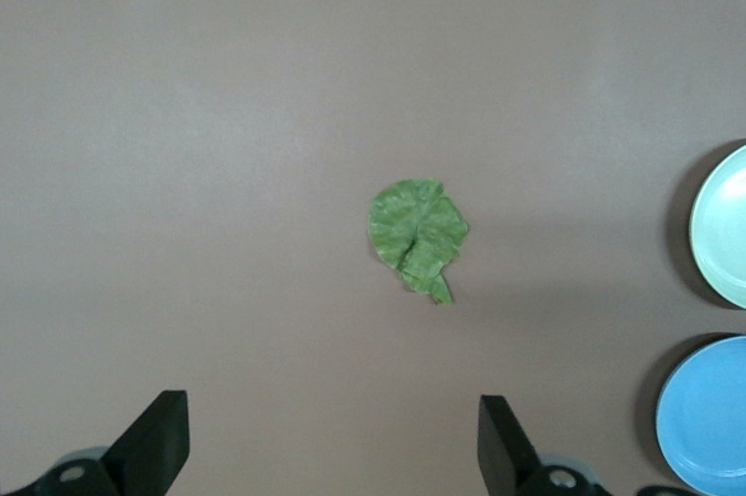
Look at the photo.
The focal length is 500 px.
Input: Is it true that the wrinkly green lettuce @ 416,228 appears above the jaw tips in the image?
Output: yes
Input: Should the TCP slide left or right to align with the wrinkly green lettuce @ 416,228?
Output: right
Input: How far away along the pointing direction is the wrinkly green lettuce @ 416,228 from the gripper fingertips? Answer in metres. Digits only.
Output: 0.40
